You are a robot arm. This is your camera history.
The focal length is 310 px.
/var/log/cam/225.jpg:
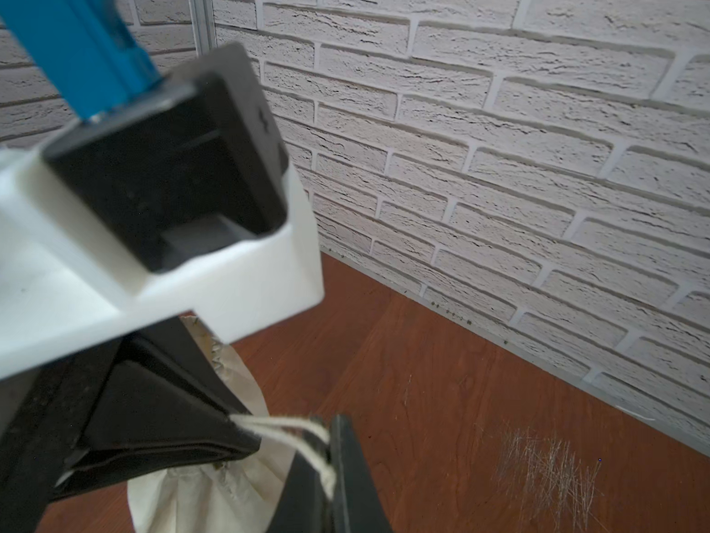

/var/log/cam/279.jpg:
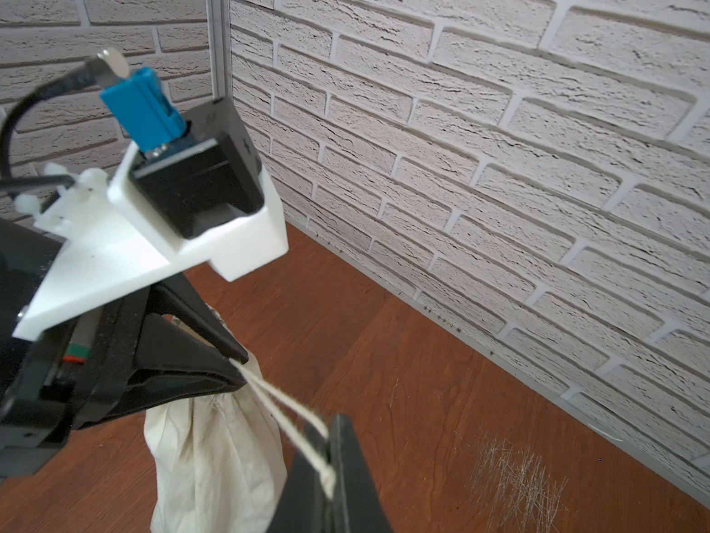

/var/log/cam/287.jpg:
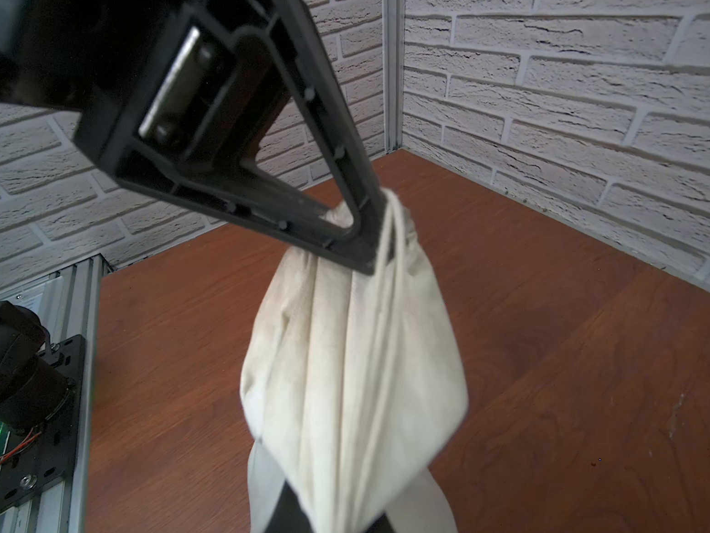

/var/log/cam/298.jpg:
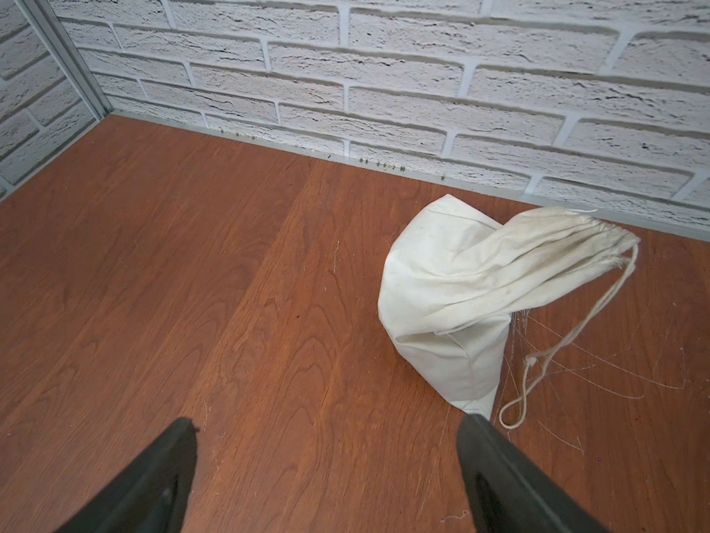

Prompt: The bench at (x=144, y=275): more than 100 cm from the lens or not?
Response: No

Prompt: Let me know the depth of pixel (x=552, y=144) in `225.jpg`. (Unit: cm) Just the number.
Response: 45.2

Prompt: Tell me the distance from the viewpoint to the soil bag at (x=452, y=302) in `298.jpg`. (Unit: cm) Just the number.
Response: 25.3

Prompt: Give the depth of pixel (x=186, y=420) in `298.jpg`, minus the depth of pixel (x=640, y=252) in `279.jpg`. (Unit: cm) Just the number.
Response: -36.8

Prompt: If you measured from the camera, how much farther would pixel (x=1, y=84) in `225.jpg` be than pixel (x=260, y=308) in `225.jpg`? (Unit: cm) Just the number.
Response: 35.5

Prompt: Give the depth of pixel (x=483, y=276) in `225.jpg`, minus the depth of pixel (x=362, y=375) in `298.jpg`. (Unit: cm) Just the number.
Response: 24.8

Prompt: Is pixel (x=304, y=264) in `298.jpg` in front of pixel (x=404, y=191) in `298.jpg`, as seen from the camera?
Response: Yes

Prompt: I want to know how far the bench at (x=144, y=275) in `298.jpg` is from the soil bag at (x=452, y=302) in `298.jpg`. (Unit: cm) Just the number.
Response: 41.6

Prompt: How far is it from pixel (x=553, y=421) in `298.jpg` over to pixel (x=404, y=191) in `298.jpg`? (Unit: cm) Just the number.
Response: 34.2

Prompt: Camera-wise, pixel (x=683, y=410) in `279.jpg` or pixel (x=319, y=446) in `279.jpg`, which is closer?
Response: pixel (x=319, y=446) in `279.jpg`

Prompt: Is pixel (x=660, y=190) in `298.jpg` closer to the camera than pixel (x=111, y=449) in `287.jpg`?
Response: No

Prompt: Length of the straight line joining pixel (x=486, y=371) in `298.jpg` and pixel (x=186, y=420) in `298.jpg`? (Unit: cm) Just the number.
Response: 26.7

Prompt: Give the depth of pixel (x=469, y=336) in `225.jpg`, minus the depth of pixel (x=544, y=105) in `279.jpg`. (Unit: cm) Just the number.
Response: 18.3

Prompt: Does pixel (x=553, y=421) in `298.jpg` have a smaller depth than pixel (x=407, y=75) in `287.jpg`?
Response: Yes

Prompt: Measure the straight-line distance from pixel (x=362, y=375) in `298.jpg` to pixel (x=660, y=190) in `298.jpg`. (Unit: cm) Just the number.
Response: 48.9

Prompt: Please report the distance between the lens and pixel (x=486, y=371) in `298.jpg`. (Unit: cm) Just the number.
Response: 29.1

